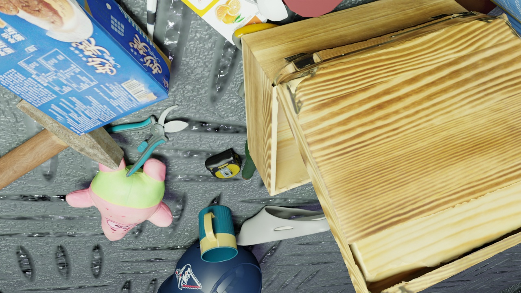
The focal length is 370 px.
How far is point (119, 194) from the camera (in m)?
0.651
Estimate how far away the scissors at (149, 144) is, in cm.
60.4
